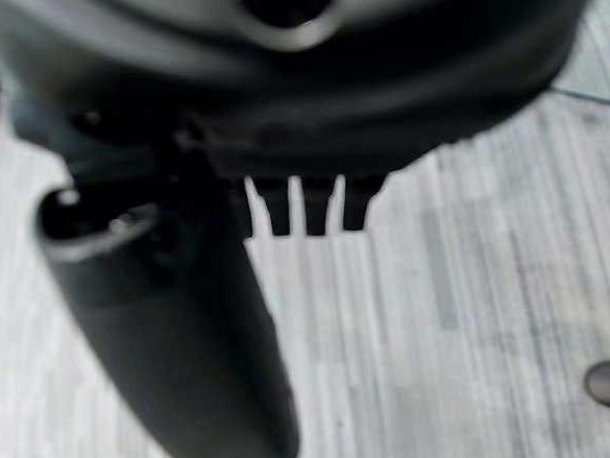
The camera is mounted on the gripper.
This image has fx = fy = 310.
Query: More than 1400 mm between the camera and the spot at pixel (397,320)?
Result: No.
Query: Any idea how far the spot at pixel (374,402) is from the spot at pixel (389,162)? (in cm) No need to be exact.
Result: 75 cm.
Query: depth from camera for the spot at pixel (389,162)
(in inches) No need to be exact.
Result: 3 in.
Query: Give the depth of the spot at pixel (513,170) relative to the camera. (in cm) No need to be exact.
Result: 58 cm.
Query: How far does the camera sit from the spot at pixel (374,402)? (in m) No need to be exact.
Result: 0.69 m.
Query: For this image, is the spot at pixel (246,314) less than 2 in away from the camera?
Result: No.
